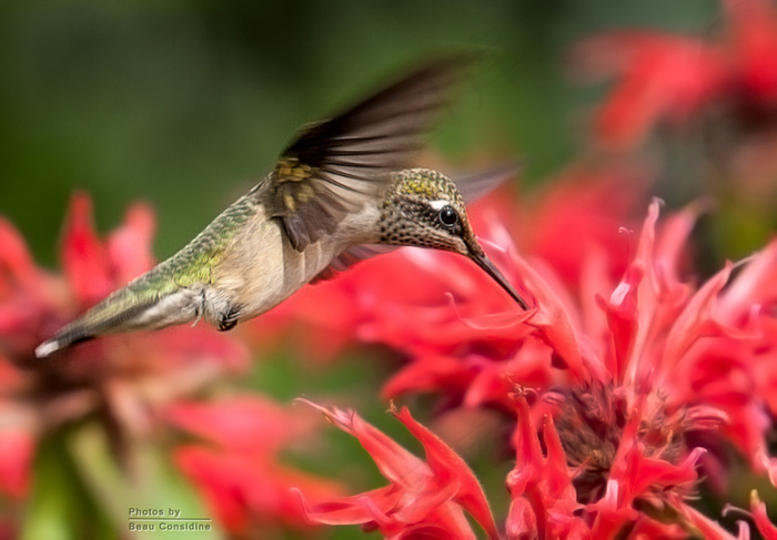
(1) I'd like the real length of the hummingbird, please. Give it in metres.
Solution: Approximately 0.088 m.
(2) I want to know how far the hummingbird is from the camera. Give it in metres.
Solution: Approximately 0.306 m.
